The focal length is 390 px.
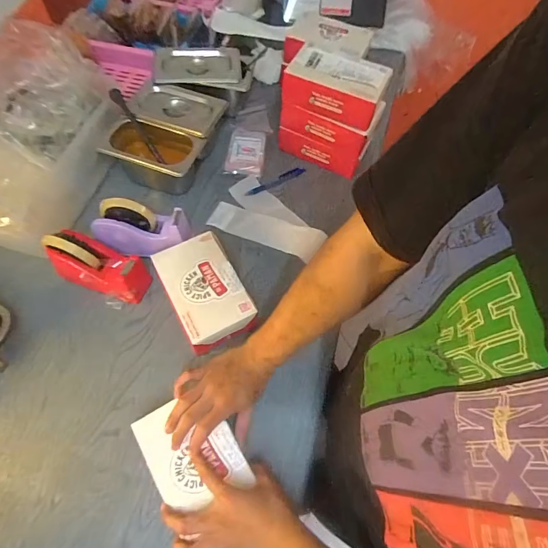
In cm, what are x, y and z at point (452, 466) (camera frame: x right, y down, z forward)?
(10.5, 11.4, 23.0)

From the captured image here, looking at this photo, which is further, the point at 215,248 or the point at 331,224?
the point at 331,224

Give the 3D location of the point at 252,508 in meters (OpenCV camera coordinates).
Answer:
(-0.024, 0.265, 0.443)

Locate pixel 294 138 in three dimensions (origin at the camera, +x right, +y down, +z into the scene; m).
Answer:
(0.042, -0.280, 0.809)

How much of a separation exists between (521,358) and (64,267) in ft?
2.133

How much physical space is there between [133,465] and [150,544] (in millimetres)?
101

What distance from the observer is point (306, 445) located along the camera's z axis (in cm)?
58.3

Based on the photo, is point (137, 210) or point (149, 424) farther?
point (137, 210)

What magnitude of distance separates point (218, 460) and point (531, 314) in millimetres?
438

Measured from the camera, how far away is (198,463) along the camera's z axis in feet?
1.596

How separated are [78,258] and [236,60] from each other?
541mm

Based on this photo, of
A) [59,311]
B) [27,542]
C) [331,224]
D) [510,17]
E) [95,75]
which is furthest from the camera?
[510,17]

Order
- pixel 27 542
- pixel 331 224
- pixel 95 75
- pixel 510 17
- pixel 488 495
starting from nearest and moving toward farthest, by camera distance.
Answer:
pixel 488 495
pixel 27 542
pixel 95 75
pixel 331 224
pixel 510 17

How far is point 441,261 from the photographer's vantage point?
24.7 cm

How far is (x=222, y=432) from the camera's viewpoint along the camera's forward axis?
0.523m

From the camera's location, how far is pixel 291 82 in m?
0.707

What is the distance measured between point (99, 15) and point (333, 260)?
1.025 meters

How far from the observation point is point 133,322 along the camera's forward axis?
645 millimetres

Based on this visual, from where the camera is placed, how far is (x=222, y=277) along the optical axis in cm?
62.8

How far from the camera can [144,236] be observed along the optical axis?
0.665 metres

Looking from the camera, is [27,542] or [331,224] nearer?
[27,542]

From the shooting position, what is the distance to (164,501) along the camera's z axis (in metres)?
0.480

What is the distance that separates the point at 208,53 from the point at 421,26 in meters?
0.647
